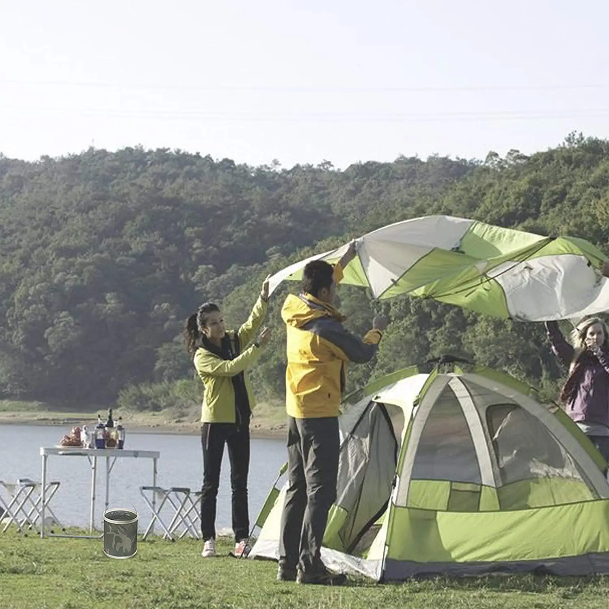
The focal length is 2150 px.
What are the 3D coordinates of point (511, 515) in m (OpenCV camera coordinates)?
(1.11, 1.13, 11.57)

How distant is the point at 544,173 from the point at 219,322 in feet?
210

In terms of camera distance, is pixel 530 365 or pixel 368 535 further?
pixel 530 365

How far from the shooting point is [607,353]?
12.4 m

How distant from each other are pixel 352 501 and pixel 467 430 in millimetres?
818

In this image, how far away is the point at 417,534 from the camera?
11.4 m

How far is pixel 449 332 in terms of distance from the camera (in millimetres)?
68559

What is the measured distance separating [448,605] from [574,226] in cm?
5250

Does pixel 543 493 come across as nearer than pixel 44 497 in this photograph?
Yes

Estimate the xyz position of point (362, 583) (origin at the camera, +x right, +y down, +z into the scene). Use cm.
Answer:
(30, 142, 1096)

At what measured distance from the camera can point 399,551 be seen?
443 inches

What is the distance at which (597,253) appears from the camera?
1247cm

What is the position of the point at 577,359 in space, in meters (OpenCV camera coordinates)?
(1.60, 0.32, 12.58)

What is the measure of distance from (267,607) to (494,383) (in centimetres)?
348

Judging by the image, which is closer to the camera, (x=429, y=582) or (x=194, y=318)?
(x=429, y=582)

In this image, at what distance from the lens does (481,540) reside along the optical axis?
1142cm

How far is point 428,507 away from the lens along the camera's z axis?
12.6 meters

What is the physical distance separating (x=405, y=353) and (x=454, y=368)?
57.6m

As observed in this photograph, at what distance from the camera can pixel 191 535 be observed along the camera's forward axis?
15.9 metres

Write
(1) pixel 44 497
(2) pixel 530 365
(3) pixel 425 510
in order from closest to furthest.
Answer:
(3) pixel 425 510
(1) pixel 44 497
(2) pixel 530 365

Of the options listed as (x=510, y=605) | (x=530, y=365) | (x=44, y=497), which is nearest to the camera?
(x=510, y=605)

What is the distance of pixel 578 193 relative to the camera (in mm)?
69908

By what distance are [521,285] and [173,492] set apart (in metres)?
3.79
